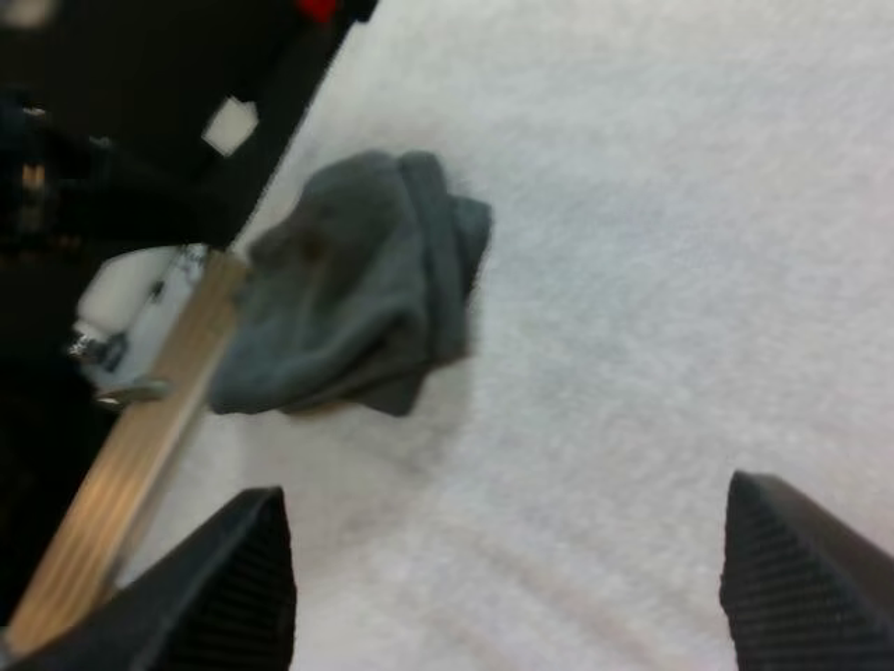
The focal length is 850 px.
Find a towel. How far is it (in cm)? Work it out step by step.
Pixel: (352, 297)
Endpoints: (331, 400), (380, 153)
Apparent size = sqrt((380 - 331)^2 + (400 - 153)^2) = 252 px
Physical size ≈ 15.9 cm
Distance = focal length * physical size / apparent size = 850 * 15.9 / 252 = 53.6 cm
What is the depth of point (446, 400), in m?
0.52
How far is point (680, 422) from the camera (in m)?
0.42
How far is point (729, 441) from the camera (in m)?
0.41
